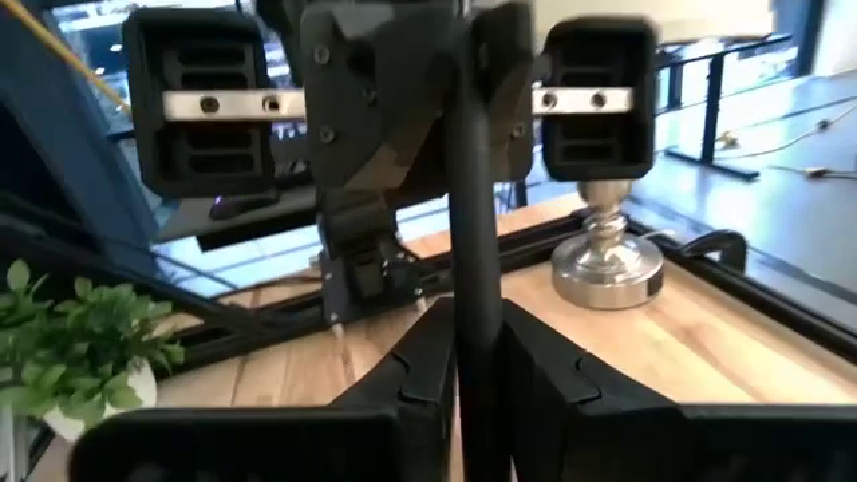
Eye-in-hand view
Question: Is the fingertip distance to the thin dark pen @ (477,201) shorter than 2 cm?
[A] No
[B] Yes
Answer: A

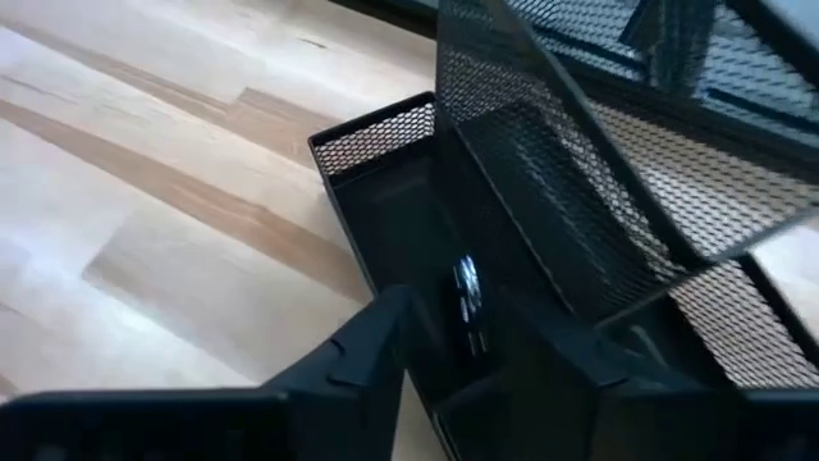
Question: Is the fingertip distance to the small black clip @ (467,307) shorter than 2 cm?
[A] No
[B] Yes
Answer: A

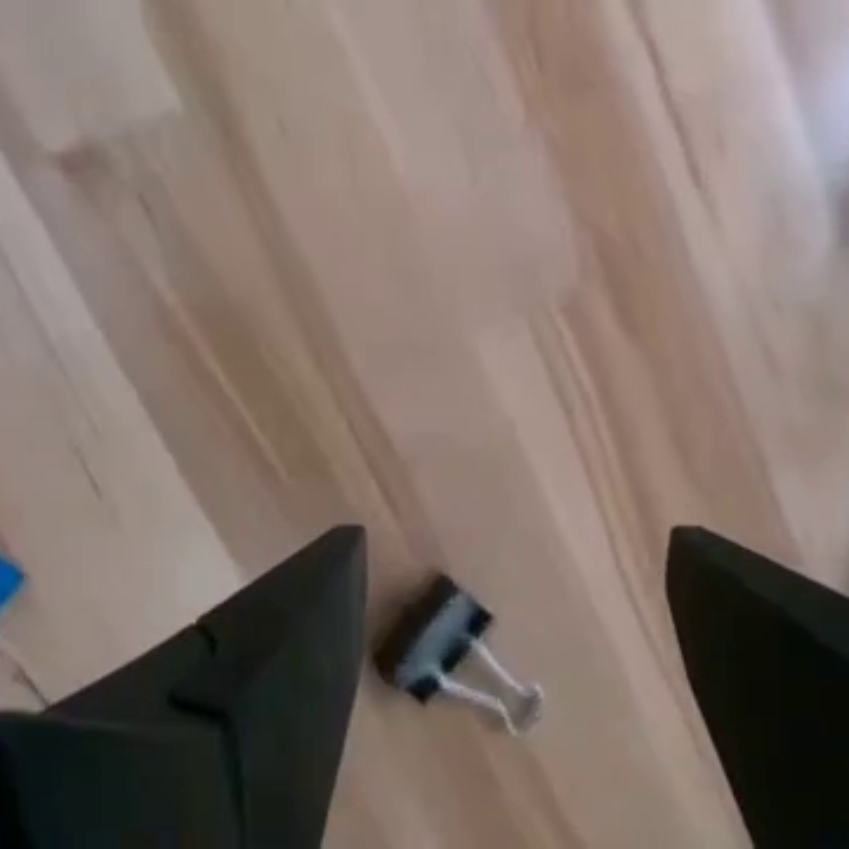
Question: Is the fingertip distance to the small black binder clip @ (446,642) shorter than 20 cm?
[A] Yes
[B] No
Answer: A

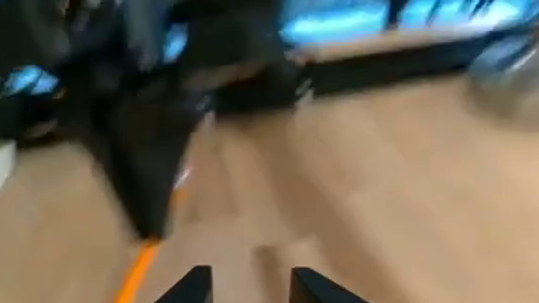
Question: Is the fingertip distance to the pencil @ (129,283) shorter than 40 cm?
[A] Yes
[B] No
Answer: A

